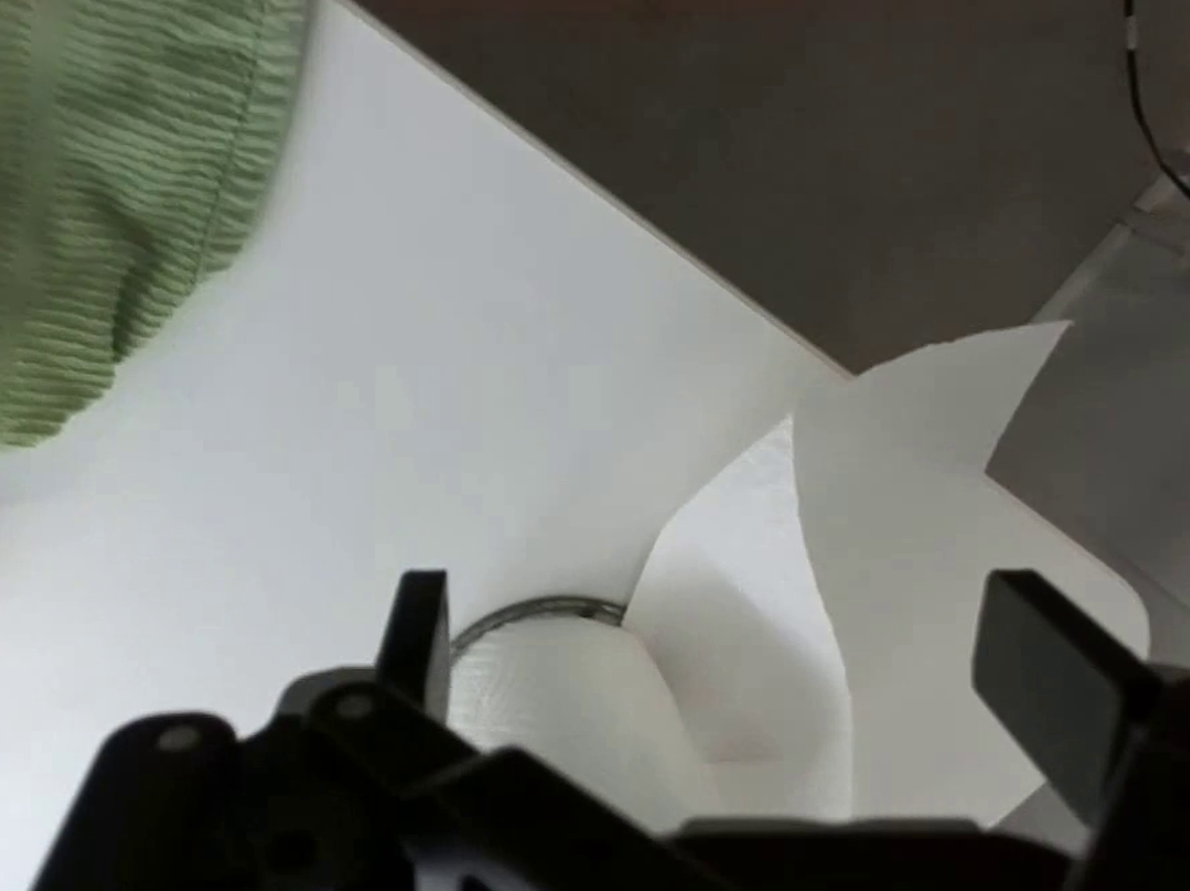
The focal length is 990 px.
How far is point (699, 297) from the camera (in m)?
0.37
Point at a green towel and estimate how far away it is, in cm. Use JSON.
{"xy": [50, 129], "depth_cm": 31.0}
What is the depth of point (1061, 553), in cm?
45.5
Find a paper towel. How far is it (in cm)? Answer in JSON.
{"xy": [558, 694], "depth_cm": 38.1}
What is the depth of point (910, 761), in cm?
50.9
